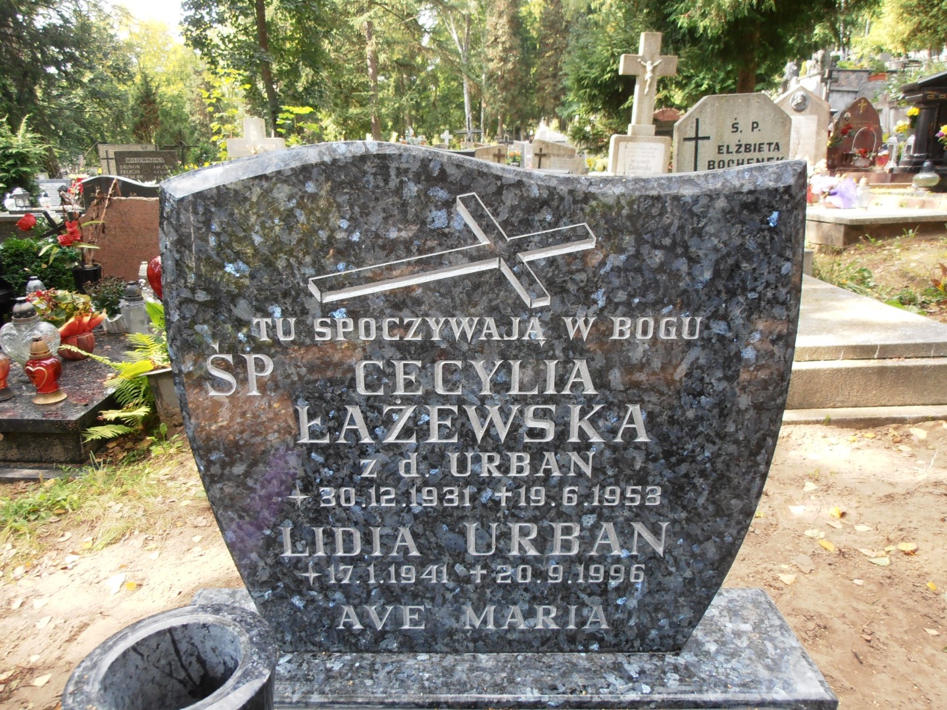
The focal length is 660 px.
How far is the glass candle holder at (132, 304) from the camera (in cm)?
289.7
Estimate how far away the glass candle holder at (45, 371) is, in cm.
206.7
